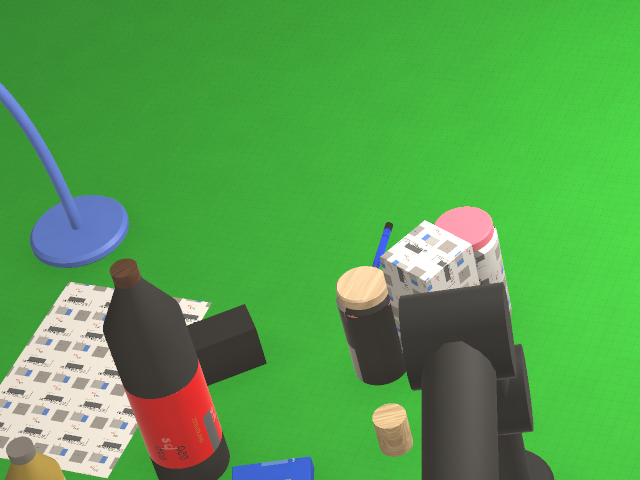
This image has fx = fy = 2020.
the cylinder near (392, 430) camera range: 7 ft.
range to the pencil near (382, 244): 8 ft.
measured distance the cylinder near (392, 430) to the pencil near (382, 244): 1 ft.
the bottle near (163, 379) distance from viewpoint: 7 ft.
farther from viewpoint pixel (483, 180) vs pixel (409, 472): Pixel (483, 180).
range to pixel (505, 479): 7 ft.
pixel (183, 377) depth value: 7 ft.
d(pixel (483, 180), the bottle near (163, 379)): 2 ft.
